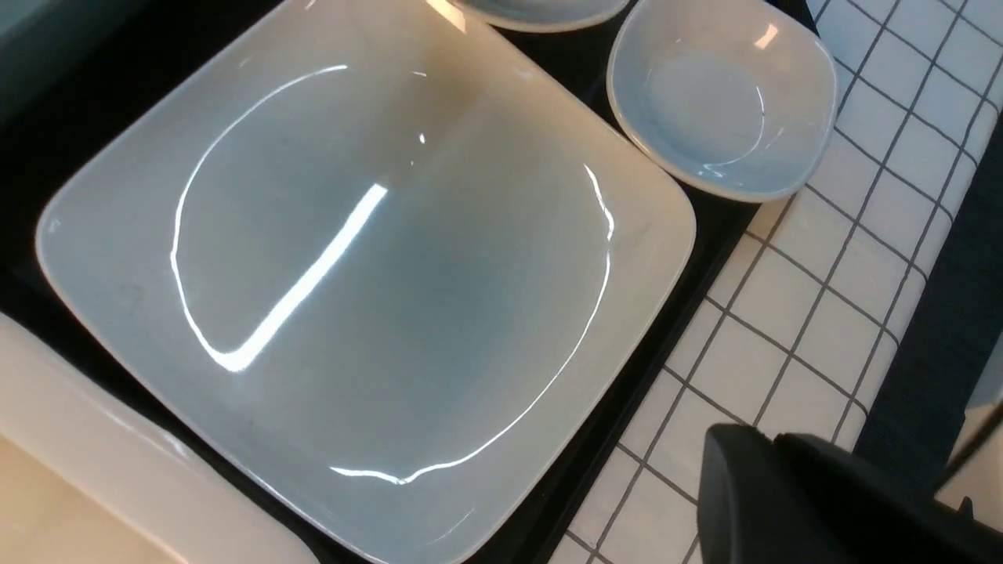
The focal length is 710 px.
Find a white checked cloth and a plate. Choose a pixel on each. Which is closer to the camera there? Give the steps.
White checked cloth: at (783, 345), depth ≈ 37.4 cm
Plate: at (376, 258), depth ≈ 33.6 cm
Compare the depths: 33.6 < 37.4
Closer to the camera: plate
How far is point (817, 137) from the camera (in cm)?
38.7
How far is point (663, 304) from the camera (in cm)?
34.4
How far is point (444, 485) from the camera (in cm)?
30.7
